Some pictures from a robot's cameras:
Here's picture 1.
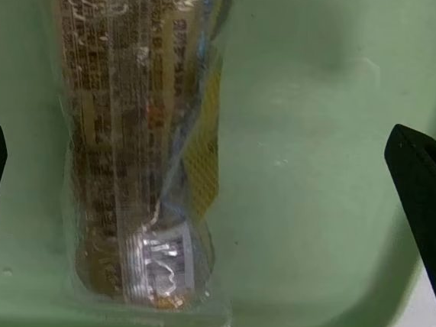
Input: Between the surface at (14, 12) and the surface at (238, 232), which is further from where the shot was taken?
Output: the surface at (238, 232)
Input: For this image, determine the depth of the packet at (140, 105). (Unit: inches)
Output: 4.5 in
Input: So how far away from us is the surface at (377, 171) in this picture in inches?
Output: 6.6 in
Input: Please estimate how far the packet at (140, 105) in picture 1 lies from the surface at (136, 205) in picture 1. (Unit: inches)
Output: 1.1 in
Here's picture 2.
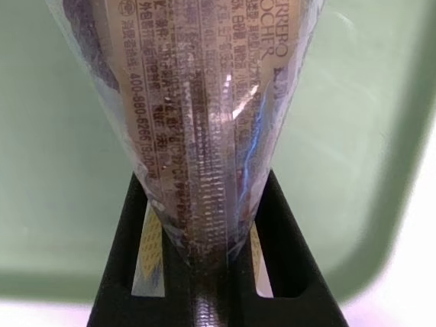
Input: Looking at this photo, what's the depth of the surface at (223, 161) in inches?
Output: 3.2 in
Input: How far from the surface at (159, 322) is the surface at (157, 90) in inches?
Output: 1.4 in
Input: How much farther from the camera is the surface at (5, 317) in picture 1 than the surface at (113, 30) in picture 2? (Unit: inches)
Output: 4.3 in
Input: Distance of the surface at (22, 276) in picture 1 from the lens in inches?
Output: 6.8 in
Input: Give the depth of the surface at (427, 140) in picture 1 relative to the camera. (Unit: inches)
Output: 4.5 in
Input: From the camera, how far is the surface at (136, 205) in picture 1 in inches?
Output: 5.0 in
